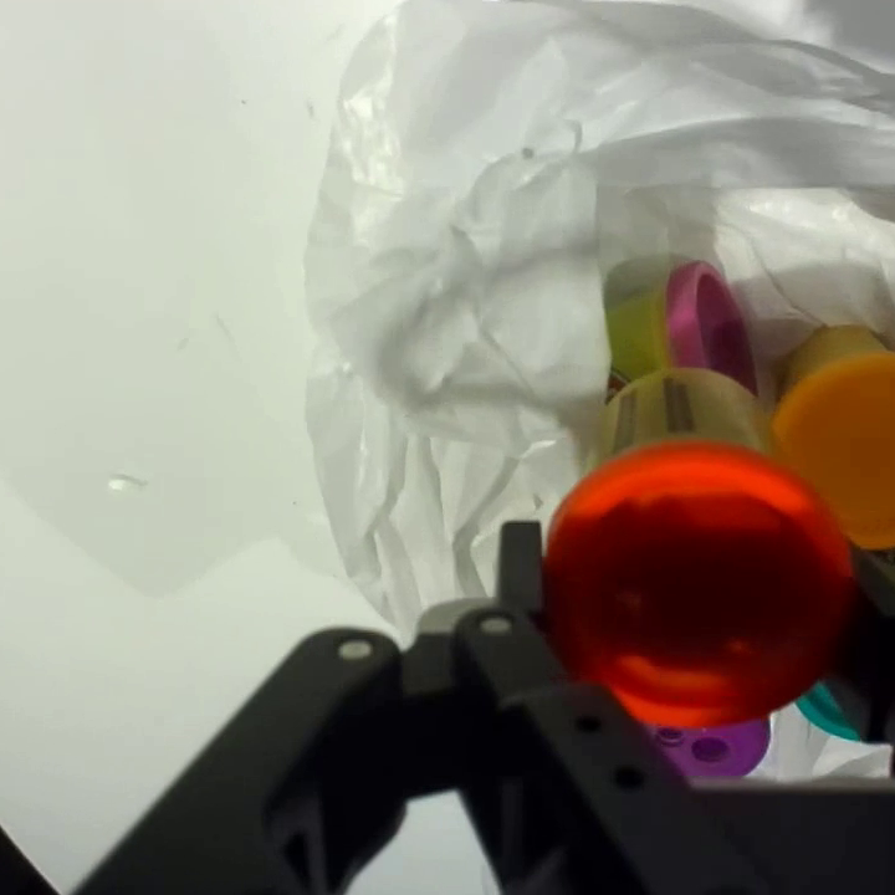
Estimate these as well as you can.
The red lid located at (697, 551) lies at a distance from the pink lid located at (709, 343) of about 4.2 inches.
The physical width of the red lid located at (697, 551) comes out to 1.9 inches.
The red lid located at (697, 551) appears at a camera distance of 5.6 inches.
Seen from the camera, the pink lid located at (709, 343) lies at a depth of 9.3 inches.
